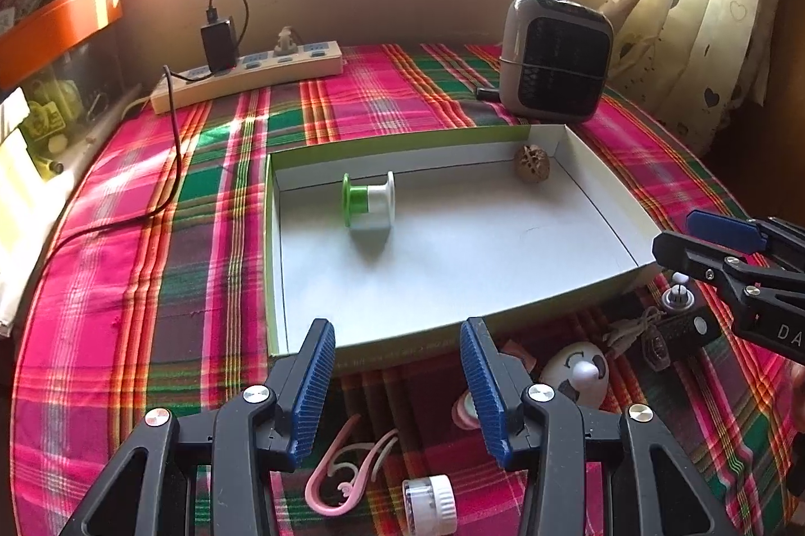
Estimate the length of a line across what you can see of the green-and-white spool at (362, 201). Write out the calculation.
Actual size ≈ 3.2 cm
Endpoints: (342, 202), (394, 201)
Apparent size = √((394 − 342)² + (202 − 201)²) = 52 px
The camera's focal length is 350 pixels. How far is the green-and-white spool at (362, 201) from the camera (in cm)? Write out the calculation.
Distance = focal length × actual size ÷ apparent size = 350 × 3.2 ÷ 52 = 21.5 cm
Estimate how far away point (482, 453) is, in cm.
13.6
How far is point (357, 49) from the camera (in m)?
0.468
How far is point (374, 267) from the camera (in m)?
0.203
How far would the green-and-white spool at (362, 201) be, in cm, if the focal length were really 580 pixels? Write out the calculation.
Distance = focal length × actual size ÷ apparent size = 580 × 3.2 ÷ 52 = 35.7 cm
